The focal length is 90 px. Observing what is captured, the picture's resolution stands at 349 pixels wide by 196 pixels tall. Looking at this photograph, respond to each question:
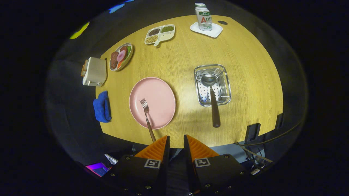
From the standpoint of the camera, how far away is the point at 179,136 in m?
0.30

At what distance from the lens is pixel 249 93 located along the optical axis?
0.729 feet

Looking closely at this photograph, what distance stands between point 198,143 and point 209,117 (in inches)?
6.82

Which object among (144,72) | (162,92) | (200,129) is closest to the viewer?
(200,129)

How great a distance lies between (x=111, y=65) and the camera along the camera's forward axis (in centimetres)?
39.8

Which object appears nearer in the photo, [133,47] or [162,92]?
[162,92]

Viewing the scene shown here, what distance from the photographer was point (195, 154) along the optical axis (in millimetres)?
82

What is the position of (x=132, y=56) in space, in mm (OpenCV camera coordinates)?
(-246, -276, 382)

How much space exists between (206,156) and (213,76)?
9.62 inches

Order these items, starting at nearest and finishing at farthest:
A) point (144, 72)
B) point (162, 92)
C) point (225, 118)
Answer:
point (225, 118) → point (162, 92) → point (144, 72)

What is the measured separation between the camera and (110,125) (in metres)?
0.43

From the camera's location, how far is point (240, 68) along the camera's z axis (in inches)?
9.18

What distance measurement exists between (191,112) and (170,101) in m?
0.08

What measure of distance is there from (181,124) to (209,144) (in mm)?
143

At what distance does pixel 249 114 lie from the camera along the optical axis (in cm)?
21.9

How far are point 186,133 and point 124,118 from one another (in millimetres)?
313

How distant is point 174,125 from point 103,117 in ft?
1.49

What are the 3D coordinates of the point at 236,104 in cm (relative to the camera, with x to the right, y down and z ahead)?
(19.4, 2.0, 23.8)

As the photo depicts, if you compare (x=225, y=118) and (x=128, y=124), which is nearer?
(x=225, y=118)

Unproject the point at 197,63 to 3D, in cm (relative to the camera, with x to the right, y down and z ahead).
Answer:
(7.3, -15.0, 28.4)

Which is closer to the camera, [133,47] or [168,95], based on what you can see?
[168,95]

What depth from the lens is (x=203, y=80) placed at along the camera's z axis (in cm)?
24.7

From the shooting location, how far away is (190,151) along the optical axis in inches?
3.49
